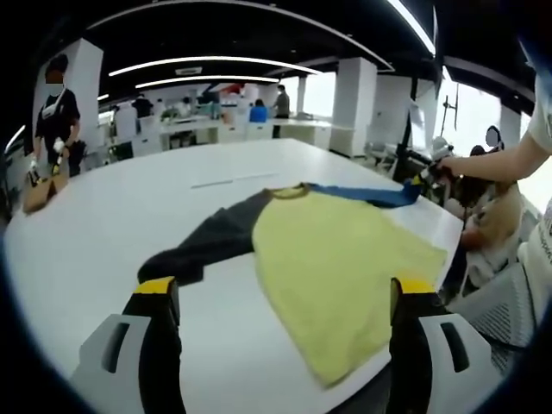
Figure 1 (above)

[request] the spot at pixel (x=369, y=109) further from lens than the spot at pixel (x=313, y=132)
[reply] Yes.
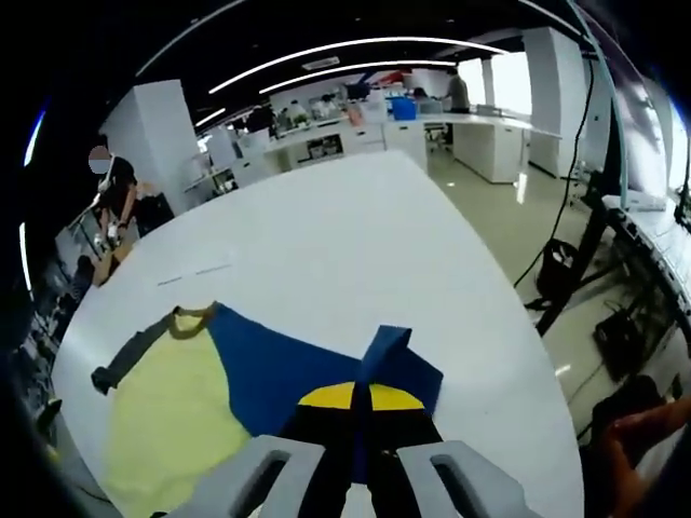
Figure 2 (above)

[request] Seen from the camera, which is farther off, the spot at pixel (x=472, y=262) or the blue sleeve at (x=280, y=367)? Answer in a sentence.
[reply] The spot at pixel (x=472, y=262) sits farther back.
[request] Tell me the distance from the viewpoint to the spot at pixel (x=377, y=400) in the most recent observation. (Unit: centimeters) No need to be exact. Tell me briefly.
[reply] Looks like 9 cm.
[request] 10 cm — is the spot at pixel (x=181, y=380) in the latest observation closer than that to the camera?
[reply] No.
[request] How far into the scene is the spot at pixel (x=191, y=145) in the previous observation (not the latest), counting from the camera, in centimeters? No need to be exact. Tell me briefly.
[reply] Somewhere near 420 cm.
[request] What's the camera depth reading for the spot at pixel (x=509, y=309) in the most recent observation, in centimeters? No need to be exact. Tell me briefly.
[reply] 23 cm.
